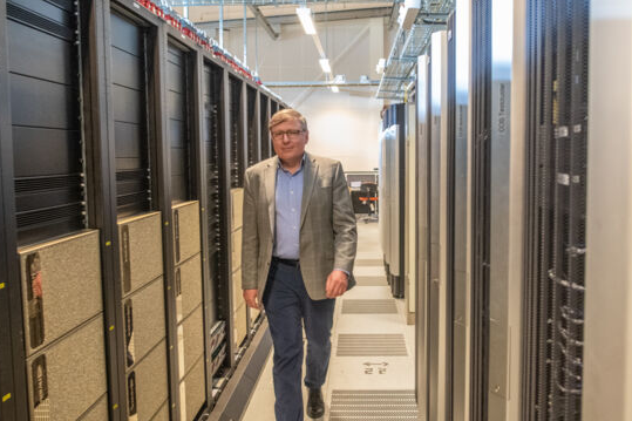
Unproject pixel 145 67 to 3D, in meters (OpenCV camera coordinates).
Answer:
(-0.67, -0.56, 1.90)

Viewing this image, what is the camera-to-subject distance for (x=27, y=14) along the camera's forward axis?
1.21 m

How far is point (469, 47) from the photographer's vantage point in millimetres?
1218

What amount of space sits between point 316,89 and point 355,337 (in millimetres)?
8955

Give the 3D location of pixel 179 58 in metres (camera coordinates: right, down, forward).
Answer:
(-0.66, -0.74, 2.33)

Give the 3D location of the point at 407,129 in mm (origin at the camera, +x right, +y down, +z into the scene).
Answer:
(782, -689, 3983)

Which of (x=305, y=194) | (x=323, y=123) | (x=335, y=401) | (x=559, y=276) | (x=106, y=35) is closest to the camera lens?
(x=559, y=276)

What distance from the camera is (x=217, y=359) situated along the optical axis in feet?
9.15

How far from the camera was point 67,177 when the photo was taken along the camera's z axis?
1.38 metres

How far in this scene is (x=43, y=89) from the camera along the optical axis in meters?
1.28

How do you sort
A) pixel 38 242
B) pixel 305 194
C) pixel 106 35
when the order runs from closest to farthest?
1. pixel 38 242
2. pixel 106 35
3. pixel 305 194

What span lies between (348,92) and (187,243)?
998cm

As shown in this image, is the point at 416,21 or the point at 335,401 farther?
the point at 416,21

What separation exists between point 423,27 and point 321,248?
10.6 feet

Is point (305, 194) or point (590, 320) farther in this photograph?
point (305, 194)

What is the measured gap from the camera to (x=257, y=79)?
13.9 ft

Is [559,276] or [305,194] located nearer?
[559,276]

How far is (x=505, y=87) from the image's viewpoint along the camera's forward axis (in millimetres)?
920

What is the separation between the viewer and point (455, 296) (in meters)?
1.46

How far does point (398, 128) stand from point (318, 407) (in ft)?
8.76

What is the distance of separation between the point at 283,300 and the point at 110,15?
1.28m

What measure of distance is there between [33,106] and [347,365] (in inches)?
97.8

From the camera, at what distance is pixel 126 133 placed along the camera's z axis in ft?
5.68
